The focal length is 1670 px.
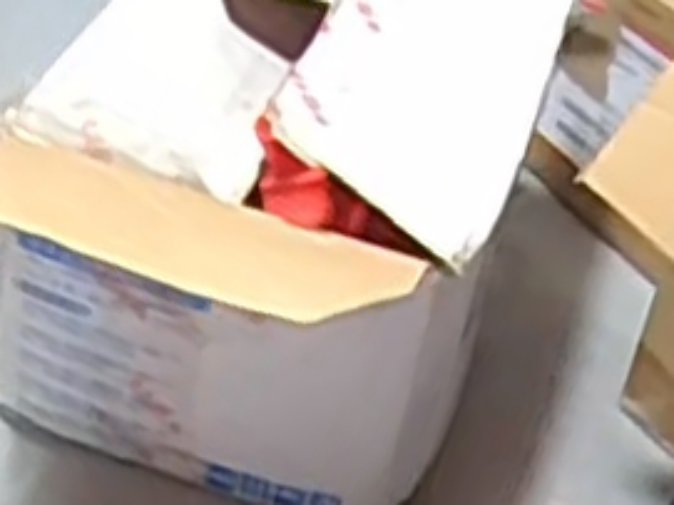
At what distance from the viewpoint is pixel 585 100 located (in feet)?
3.111

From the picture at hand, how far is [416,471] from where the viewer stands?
2.546 ft

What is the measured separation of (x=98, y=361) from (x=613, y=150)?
247 millimetres

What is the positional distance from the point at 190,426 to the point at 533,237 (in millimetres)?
290

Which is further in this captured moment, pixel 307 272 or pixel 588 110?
pixel 588 110

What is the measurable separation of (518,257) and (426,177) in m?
0.269

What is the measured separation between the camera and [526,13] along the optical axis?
2.680 feet

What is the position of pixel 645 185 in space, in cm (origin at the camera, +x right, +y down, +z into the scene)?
(13.0, -2.8, 70.7)

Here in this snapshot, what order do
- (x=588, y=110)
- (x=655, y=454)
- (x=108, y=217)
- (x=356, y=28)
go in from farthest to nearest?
1. (x=588, y=110)
2. (x=655, y=454)
3. (x=356, y=28)
4. (x=108, y=217)

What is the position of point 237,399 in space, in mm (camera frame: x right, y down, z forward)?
(-44, 65, 742)

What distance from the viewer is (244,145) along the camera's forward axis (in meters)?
0.776

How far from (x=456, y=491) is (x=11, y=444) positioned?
0.215 metres

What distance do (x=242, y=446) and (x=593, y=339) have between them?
245 millimetres

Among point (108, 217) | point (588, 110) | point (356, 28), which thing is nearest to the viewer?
point (108, 217)

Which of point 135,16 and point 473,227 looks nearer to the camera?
point 473,227

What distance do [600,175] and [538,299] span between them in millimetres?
232

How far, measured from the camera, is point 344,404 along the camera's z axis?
2.422 feet

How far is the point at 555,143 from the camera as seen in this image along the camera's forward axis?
38.95 inches

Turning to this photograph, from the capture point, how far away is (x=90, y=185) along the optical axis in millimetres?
661

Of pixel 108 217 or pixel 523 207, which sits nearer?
pixel 108 217

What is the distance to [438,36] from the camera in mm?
772

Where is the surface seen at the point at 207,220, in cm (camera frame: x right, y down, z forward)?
(-5.2, -1.3, 66.8)

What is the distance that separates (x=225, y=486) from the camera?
0.777 m
